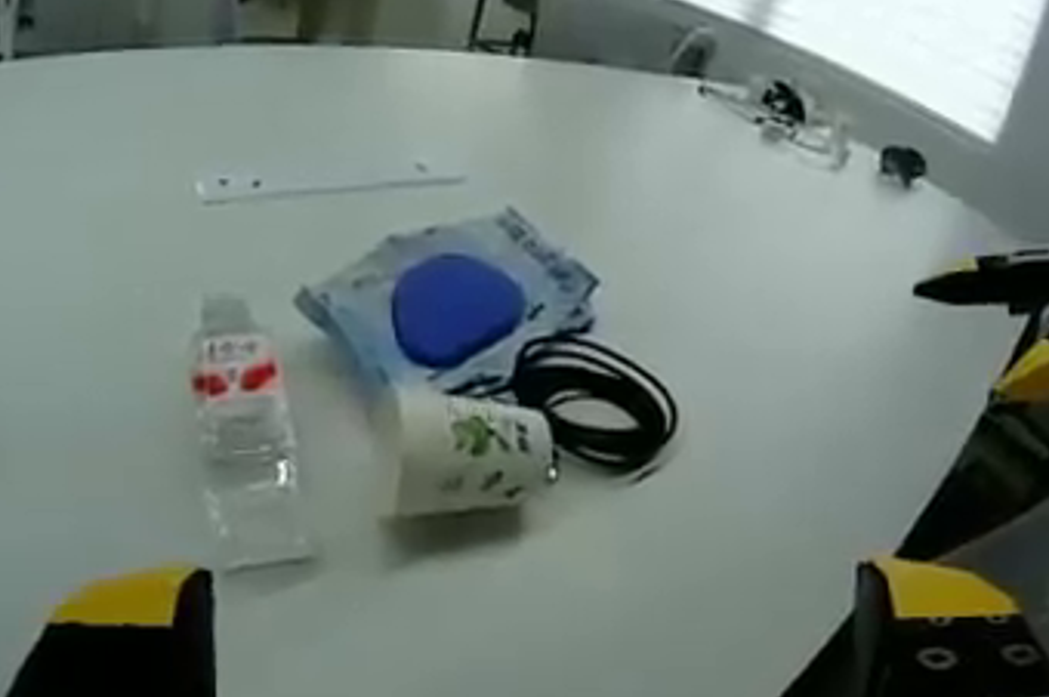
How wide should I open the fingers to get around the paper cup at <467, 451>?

0.055 m

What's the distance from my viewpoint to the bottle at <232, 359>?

0.311 m

